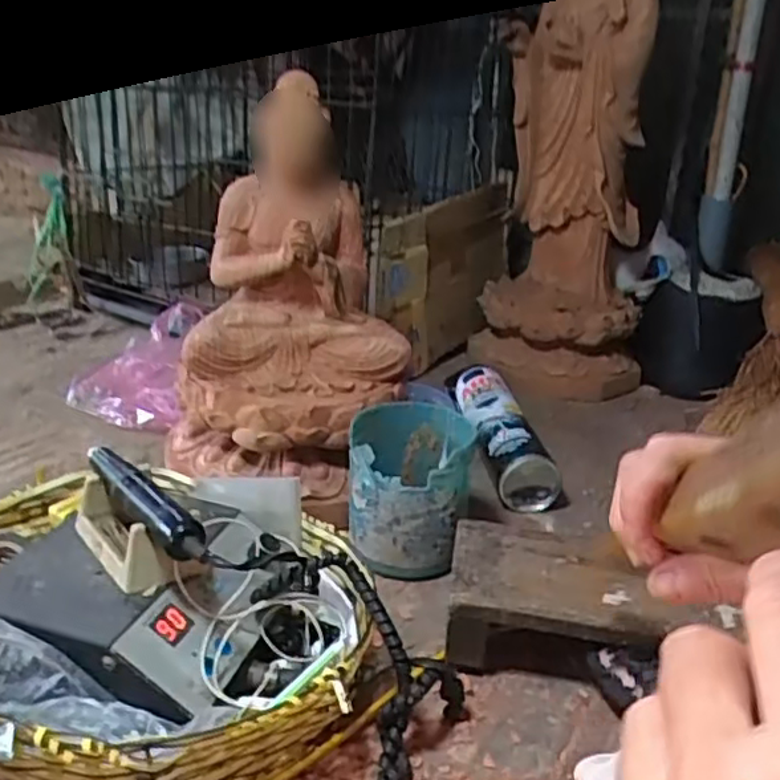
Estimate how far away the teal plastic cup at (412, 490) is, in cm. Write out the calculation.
Edge pixels: (412, 400), (412, 580)
Actual size ≈ 16.2 cm
Apparent size = 580 - 400 = 180 px
Focal length ≈ 780 px
Distance = focal length · actual size / apparent size = 780 · 16.2 / 180 = 70.2 cm
